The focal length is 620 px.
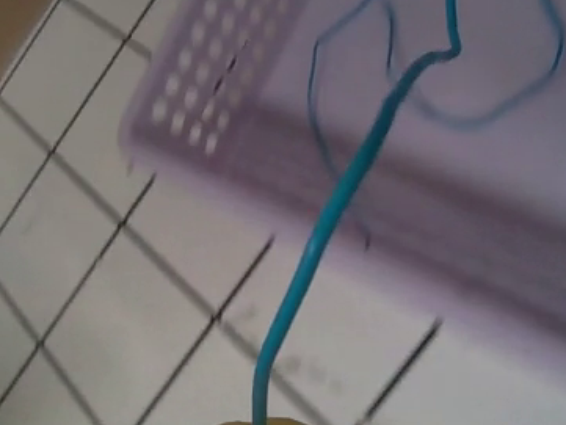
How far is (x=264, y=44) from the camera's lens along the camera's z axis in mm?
359

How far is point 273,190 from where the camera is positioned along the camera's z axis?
348 millimetres

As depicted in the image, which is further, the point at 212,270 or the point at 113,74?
the point at 113,74

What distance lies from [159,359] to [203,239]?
0.075m

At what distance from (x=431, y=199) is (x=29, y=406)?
28.8cm

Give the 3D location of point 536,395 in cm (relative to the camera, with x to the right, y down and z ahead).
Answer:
(10.7, 7.7, 26.5)

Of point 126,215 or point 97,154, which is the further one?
point 97,154

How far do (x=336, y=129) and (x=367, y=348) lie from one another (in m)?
0.119

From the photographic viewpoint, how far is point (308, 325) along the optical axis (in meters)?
0.321

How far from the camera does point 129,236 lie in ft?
1.292

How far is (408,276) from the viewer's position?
21.9 cm

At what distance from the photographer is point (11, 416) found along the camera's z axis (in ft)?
1.310

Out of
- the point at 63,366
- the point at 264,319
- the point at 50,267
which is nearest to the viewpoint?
the point at 264,319

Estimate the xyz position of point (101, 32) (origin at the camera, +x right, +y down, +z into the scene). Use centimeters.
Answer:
(-13.8, -13.6, 46.2)

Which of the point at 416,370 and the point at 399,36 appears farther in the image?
the point at 399,36

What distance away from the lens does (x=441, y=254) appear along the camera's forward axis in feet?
0.972

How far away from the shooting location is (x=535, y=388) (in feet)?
0.872

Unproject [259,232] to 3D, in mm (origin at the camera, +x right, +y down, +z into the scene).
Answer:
(-14, 12, 349)

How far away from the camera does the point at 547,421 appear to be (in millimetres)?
260

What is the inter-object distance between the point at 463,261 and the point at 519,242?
0.026 m

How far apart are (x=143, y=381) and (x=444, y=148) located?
213 millimetres

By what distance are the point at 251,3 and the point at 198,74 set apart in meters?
0.052

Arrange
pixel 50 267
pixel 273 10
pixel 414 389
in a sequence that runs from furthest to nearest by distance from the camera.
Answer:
pixel 50 267 → pixel 273 10 → pixel 414 389
